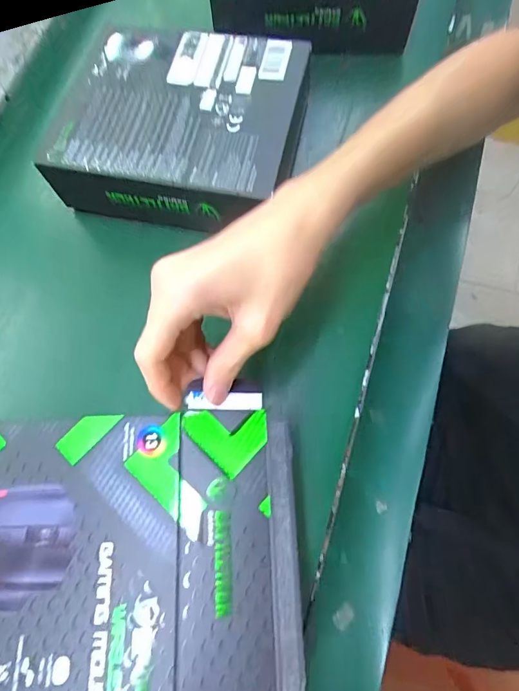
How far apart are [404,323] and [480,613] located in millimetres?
276

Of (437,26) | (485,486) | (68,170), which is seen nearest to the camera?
(68,170)

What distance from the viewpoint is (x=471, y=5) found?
40.3cm

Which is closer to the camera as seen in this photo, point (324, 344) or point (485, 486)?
point (324, 344)

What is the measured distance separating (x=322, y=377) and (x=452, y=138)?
0.203 meters

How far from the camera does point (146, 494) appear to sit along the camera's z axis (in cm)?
24.2

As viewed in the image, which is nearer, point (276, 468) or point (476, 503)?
point (276, 468)

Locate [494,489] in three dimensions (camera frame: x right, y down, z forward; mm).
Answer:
(223, 137, 394)

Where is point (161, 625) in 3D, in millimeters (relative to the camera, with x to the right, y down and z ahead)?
(-53, 151, 223)

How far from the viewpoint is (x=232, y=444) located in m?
0.255

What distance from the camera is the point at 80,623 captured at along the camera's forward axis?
0.222 meters

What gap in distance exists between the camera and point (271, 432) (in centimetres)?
25.9

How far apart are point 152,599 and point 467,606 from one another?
30.6 centimetres

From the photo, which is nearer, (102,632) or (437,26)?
(102,632)

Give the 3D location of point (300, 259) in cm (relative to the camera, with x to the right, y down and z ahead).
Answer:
(2.3, -4.8, 23.0)

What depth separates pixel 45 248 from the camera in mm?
355

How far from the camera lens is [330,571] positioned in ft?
0.891

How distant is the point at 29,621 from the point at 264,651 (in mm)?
127

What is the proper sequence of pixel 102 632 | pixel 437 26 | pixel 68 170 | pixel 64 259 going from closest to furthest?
pixel 102 632
pixel 68 170
pixel 64 259
pixel 437 26

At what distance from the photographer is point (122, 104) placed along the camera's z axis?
32.7 centimetres

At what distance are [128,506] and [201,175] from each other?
22.7 cm

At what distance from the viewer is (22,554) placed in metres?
0.233

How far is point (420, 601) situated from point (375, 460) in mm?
201
